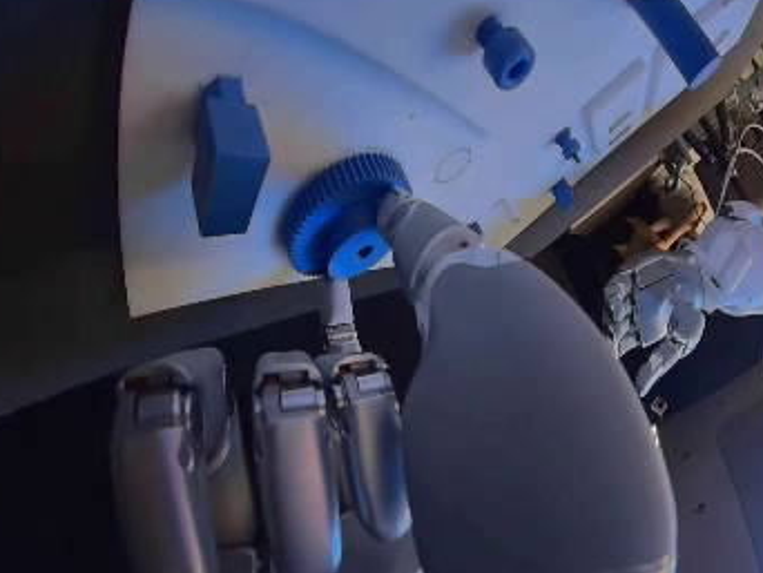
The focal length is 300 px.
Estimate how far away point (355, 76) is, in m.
0.078
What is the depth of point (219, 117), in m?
0.050
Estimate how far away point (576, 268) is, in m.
2.687
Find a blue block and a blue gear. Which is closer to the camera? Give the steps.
Blue block: pixel (230, 161), depth ≈ 5.0 cm
Blue gear: pixel (331, 224), depth ≈ 11.4 cm
Compare the depths: 5.0 < 11.4
Closer: blue block
